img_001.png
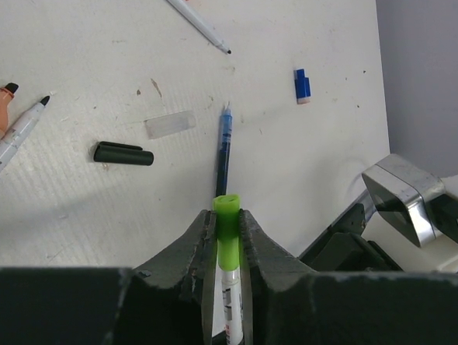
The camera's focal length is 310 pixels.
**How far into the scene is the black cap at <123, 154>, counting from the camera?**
About 8.2 inches.

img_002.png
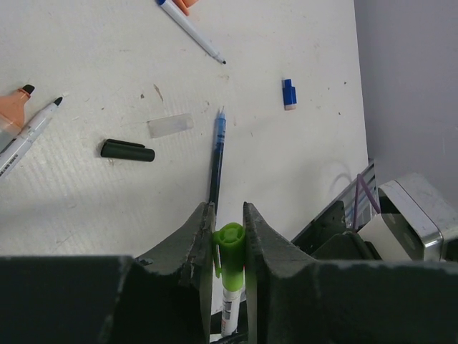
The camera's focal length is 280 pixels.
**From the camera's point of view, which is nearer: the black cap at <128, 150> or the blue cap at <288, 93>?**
The black cap.

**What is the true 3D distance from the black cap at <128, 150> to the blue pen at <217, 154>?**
About 3.8 inches.

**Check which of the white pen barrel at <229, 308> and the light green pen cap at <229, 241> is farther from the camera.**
The white pen barrel.

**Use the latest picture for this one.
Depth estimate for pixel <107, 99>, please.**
About 8.3 inches.

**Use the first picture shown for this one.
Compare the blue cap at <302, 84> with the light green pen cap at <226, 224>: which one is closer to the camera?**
The light green pen cap.

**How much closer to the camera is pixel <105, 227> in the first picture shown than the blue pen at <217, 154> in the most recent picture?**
3.0 inches.

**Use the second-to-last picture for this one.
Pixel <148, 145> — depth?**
About 9.1 inches.

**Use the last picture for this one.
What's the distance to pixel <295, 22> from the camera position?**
About 15.4 inches.

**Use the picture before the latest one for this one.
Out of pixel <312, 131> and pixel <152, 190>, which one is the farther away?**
Pixel <312, 131>.

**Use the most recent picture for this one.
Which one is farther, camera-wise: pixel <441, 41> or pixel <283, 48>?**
Pixel <441, 41>.

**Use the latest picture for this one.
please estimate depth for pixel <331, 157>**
About 19.3 inches.

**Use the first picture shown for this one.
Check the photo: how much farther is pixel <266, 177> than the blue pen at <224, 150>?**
About 2.1 inches.

